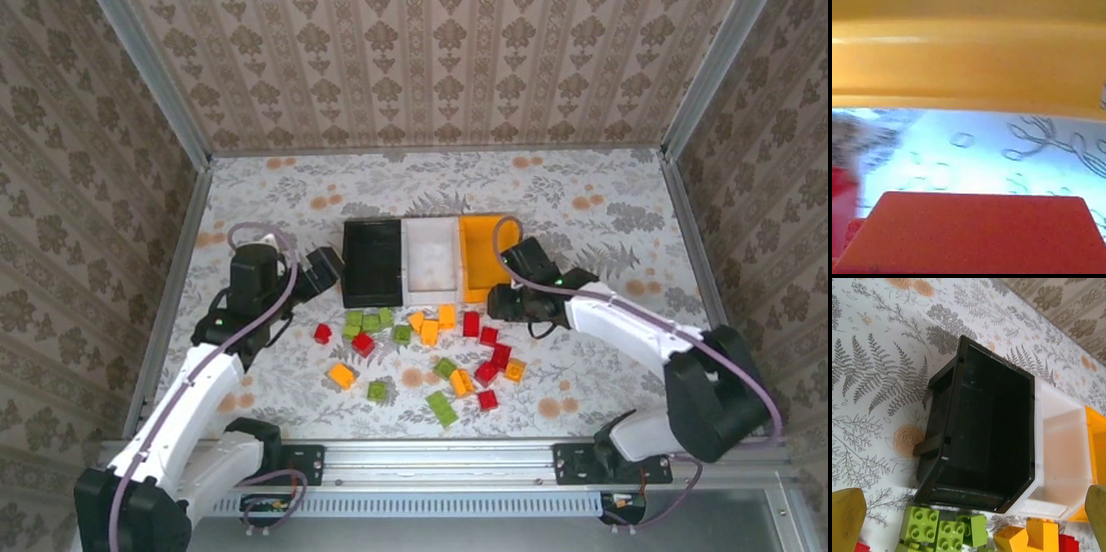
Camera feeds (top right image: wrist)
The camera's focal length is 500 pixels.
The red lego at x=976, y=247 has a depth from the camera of 7.2 centimetres.
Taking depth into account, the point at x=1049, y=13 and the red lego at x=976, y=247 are 9.1 centimetres apart.
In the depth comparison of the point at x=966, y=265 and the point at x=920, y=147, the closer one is the point at x=966, y=265.
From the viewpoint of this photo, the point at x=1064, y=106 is 11.7 centimetres away.
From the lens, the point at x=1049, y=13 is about 14.3 centimetres away.
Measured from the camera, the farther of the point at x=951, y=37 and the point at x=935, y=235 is the point at x=951, y=37.
